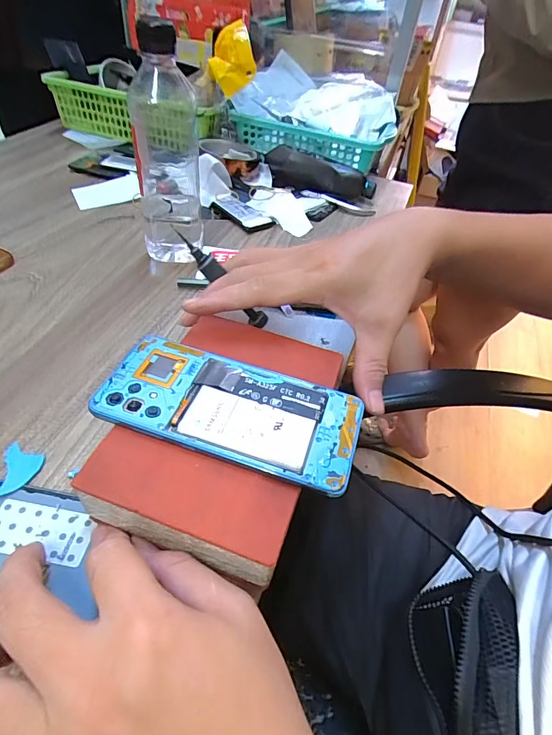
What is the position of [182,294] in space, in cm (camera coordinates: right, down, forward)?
(-9.1, -7.1, 40.2)

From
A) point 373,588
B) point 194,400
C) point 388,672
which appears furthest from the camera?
point 373,588

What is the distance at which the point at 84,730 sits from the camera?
0.456 feet

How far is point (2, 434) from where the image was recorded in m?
0.279

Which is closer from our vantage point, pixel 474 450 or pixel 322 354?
pixel 322 354

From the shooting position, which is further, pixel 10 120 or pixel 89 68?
pixel 10 120

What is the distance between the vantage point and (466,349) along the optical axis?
2.847 feet

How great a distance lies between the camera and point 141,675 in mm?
146

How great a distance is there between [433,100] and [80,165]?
2.479 m

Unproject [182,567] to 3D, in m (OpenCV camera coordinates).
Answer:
(-0.047, 0.101, 0.207)

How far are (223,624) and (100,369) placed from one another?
221 millimetres

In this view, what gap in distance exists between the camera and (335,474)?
0.226 meters

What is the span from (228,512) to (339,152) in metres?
0.520

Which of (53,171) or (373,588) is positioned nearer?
(373,588)

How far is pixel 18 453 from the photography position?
0.882 ft

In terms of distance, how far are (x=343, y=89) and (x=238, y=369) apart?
0.525 meters

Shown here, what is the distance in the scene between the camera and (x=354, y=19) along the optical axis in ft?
3.597

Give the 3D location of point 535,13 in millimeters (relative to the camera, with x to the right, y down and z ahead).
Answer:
(281, -385, 446)

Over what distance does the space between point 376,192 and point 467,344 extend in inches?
17.17

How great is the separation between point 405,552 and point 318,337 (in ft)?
0.720

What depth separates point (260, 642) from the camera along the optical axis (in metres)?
0.178

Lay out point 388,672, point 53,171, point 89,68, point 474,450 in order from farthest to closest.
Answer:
1. point 474,450
2. point 89,68
3. point 53,171
4. point 388,672

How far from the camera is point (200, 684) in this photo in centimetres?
15.1
